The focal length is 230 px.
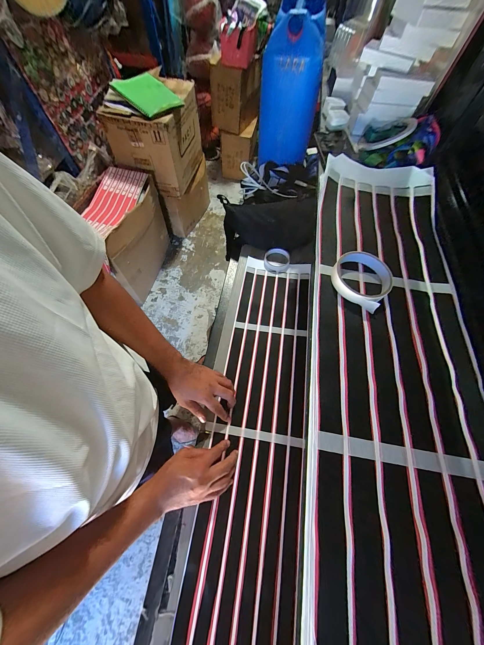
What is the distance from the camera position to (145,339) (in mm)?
432

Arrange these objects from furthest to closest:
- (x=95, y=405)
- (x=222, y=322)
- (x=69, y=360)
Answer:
1. (x=222, y=322)
2. (x=95, y=405)
3. (x=69, y=360)

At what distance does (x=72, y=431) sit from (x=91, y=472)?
0.06m

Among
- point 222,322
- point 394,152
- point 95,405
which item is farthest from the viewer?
point 222,322

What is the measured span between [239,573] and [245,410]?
0.30m

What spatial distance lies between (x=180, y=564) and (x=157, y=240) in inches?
66.32

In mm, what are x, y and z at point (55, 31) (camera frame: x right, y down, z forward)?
(-928, -1450, 1127)

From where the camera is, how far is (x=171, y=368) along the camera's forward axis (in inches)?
18.47

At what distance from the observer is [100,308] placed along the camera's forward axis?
1.255ft

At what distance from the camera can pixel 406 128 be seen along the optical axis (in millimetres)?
462

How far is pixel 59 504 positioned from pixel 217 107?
2.60m

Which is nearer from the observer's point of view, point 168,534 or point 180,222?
point 168,534

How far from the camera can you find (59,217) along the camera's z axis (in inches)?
11.34

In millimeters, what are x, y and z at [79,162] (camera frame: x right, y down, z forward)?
(-938, -923, 1304)

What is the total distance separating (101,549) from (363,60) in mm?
1025

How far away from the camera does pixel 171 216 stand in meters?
1.73

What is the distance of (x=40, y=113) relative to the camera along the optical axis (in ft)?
3.61

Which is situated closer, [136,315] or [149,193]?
[136,315]

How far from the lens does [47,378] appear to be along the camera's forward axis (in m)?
0.22

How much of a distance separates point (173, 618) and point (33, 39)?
2.12 metres

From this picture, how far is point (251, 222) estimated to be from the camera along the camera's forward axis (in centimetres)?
73.2

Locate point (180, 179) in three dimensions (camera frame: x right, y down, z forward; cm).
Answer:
(-39.7, -91.4, 145.1)
